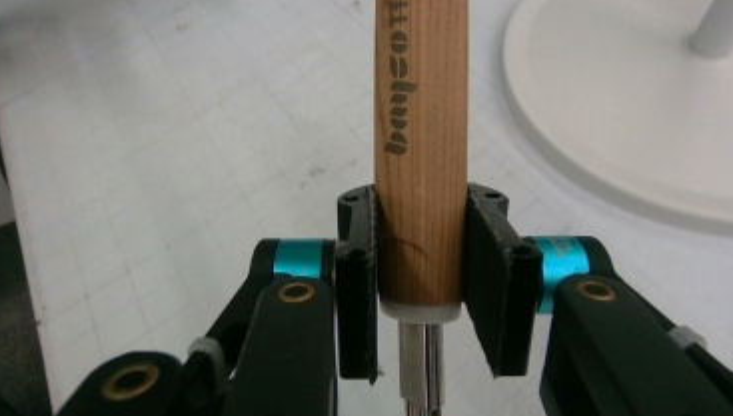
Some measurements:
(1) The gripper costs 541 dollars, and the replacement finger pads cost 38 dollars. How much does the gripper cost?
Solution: 541 dollars
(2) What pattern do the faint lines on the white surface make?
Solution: Grid
(3) Please identify which of the wooden handle at 422,117 and the spot at 668,255 is nearest the camera.
Solution: wooden handle at 422,117
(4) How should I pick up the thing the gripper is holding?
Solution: Hold it firmly by the wooden part, and take care with the metal end since its tip is out of view.
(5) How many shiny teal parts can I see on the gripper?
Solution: There are two shiny teal parts, one on each side.
